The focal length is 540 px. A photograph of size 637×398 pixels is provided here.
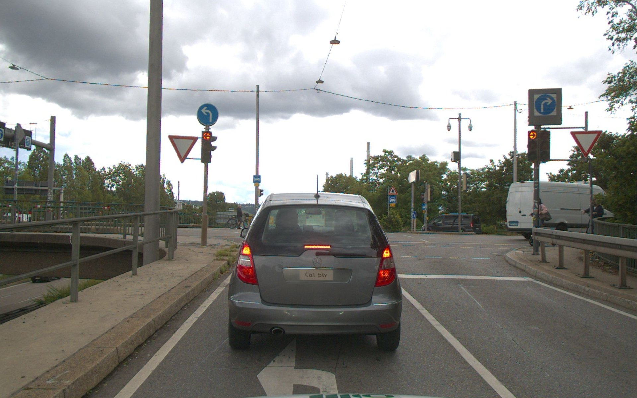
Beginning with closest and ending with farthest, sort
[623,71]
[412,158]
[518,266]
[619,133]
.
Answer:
[518,266] → [619,133] → [623,71] → [412,158]

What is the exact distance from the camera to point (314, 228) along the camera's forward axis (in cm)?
749

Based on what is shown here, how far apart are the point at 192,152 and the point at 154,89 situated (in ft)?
12.5

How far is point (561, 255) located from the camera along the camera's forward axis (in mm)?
14980

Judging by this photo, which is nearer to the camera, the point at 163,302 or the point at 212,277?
the point at 163,302

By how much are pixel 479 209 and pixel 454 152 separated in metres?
23.1

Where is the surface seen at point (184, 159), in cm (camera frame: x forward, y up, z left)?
(1503, 97, 390)

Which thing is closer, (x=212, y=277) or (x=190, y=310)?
(x=190, y=310)

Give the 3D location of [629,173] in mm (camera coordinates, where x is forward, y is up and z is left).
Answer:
(16585, 653, -9462)

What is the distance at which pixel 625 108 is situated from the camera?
2086 centimetres

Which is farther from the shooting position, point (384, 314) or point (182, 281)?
point (182, 281)

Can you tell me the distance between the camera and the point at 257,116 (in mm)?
46394

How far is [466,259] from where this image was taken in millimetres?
14906

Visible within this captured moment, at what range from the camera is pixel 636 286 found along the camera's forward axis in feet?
30.1

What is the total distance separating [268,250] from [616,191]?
567 inches

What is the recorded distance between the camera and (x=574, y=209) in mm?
25033

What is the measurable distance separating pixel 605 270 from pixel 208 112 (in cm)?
1074

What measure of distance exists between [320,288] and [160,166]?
291 inches

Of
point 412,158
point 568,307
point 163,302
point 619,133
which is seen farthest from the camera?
point 412,158

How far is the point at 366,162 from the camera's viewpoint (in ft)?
252

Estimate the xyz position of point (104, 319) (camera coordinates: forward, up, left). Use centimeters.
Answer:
(581, -128, 237)

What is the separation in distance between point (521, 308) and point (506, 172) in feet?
148

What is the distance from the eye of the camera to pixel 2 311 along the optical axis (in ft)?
137
